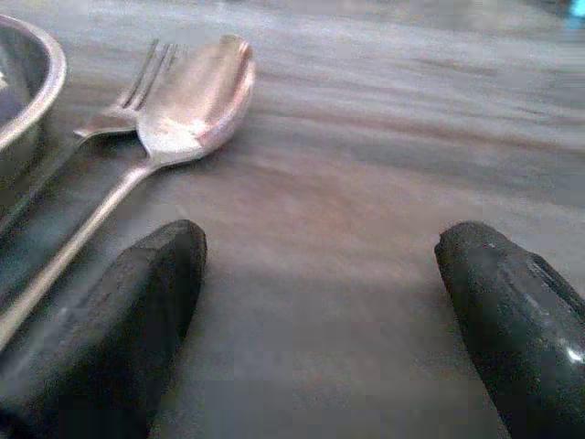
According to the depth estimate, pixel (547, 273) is 0.069 m from the camera.
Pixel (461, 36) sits 0.232 m from the camera.
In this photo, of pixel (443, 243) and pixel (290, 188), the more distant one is pixel (290, 188).
